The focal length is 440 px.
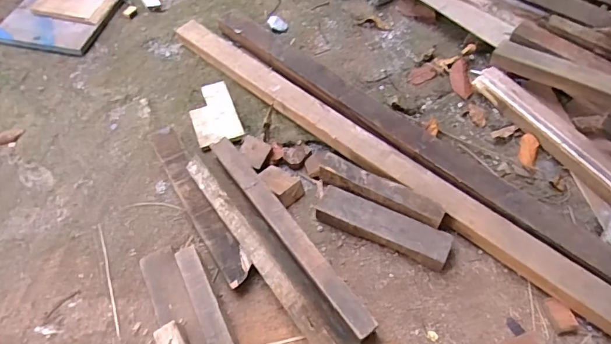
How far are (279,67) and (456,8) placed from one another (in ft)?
1.54

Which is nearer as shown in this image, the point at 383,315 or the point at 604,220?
the point at 383,315

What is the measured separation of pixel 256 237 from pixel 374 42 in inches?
25.27

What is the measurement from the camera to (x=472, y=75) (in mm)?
1063

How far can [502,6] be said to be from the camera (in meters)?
1.08

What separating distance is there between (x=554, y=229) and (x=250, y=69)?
723 millimetres

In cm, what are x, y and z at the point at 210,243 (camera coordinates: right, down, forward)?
(-17.4, 13.0, 80.5)

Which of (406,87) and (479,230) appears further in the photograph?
(406,87)

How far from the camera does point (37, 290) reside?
798 mm

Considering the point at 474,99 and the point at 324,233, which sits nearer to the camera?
the point at 324,233

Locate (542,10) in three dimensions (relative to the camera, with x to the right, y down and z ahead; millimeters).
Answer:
(549, -374, 1023)

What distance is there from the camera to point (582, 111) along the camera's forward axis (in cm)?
94.3

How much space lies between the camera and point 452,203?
82.6 centimetres

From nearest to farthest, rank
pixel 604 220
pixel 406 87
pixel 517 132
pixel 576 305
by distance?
1. pixel 576 305
2. pixel 604 220
3. pixel 517 132
4. pixel 406 87

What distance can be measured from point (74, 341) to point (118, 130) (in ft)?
1.49

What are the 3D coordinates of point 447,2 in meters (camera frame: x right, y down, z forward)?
(0.359, -0.430, 1.116)

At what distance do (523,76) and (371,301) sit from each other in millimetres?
609

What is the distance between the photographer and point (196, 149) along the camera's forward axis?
0.96m

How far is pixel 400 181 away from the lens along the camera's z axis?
849 millimetres

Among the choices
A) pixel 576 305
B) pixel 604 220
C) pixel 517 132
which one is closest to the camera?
pixel 576 305

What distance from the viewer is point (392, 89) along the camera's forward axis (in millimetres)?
1065

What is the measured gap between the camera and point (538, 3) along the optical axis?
1.00 m

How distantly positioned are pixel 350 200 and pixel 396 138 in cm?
18.4
